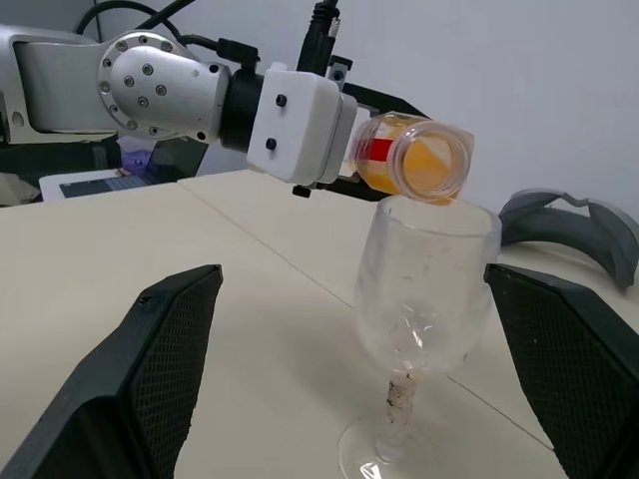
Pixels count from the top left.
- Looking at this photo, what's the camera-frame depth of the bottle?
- 16.8 cm.
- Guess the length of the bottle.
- 5.5 cm.
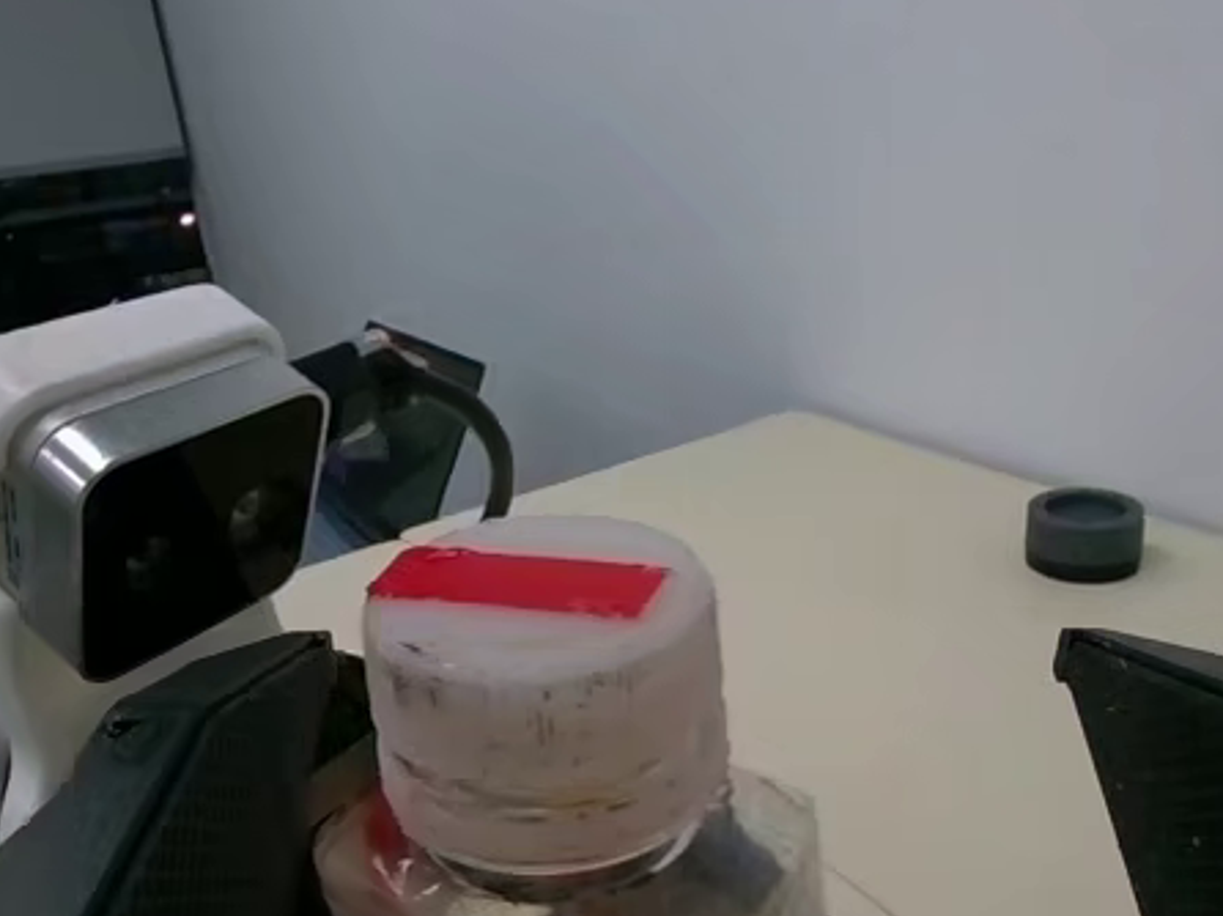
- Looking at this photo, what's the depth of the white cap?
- 9.8 cm.
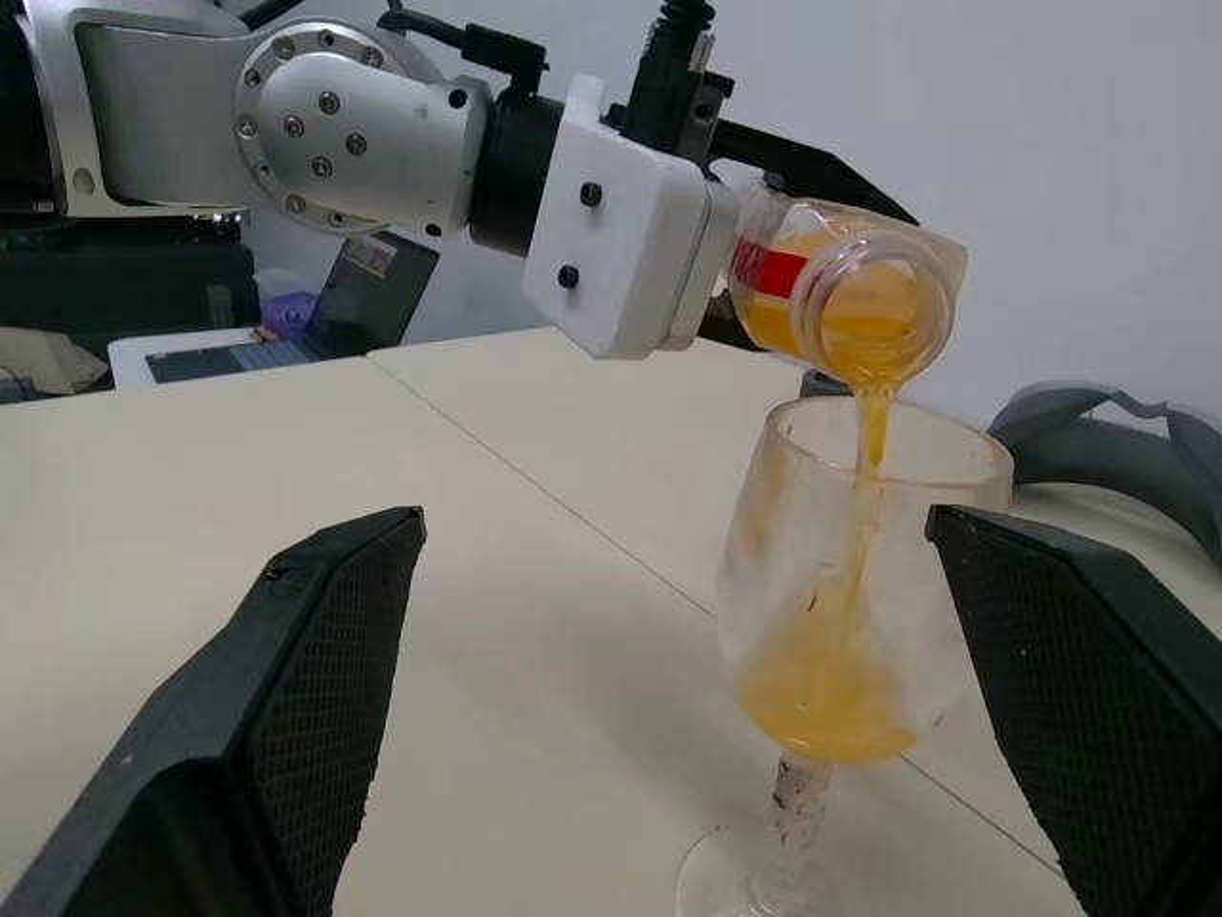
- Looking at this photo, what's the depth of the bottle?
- 16.5 cm.
